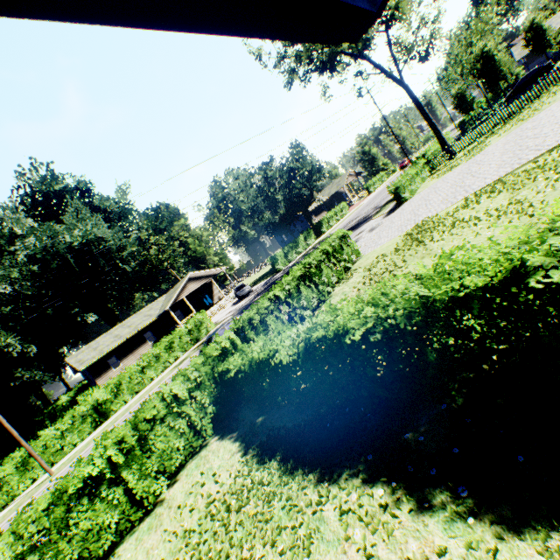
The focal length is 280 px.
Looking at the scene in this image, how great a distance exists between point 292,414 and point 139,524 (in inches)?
179

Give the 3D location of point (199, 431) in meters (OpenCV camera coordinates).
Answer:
(-2.57, 4.87, 8.98)

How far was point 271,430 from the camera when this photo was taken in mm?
6656

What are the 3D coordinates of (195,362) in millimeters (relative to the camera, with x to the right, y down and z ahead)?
(-2596, 2542, 8609)

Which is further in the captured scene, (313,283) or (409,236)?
(313,283)

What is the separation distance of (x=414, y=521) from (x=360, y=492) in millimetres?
857

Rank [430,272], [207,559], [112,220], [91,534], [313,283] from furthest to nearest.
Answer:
[112,220]
[313,283]
[91,534]
[207,559]
[430,272]

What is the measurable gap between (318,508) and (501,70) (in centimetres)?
5474

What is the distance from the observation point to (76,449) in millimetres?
18156

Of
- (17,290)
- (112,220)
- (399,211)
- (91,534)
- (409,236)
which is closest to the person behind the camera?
(91,534)

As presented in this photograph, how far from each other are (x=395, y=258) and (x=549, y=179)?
464cm

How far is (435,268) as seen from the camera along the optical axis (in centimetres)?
379

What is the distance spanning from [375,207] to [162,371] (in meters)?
27.8

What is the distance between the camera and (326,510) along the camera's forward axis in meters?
4.01

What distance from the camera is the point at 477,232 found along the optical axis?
8016 mm

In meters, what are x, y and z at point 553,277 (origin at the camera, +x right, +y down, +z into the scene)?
(2.42, -0.02, 2.48)

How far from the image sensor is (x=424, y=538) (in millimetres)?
2902

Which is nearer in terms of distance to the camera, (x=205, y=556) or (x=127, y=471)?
(x=205, y=556)

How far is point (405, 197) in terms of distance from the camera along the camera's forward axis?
22656mm

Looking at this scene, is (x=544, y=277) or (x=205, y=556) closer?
(x=544, y=277)

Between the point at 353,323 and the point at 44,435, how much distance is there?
937 inches

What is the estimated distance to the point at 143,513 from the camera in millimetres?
7098

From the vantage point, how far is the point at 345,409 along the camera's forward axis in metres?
5.60
